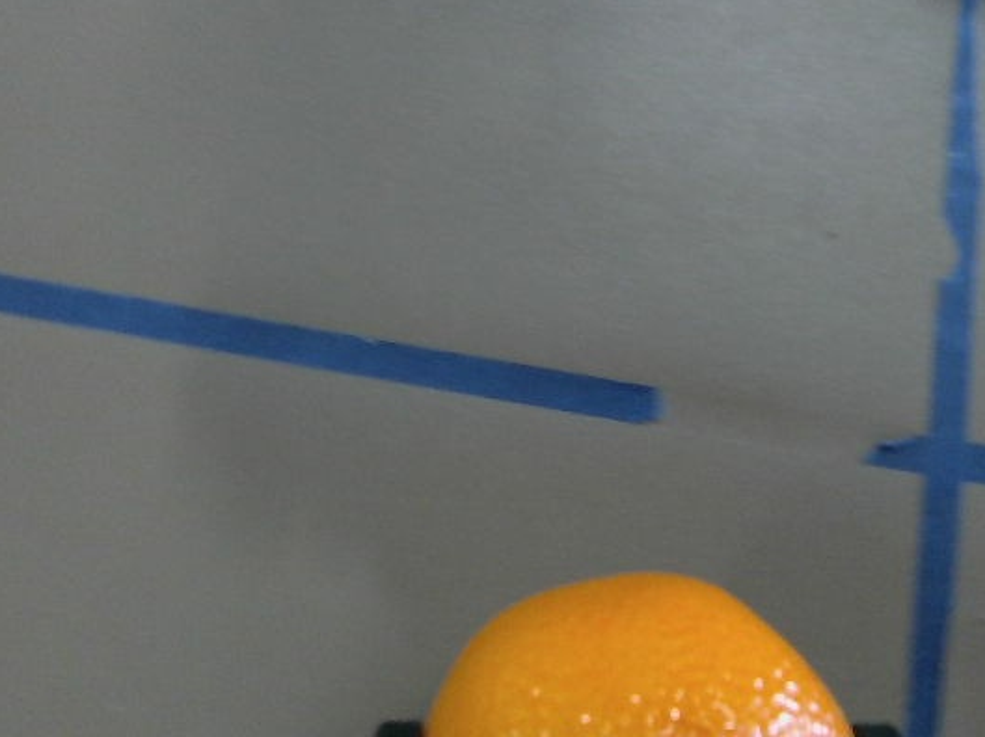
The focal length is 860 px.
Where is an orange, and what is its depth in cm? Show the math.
Pixel: (635, 654)
Edges: (460, 655), (799, 655)
Apparent span = 799 - 460 = 339 px
Real span: about 6.3 cm
Depth = focal length * real span / apparent span = 860 * 6.3 / 339 = 16.0 cm
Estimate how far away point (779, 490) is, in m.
0.213
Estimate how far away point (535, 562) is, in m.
0.209
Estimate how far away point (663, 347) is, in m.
0.217
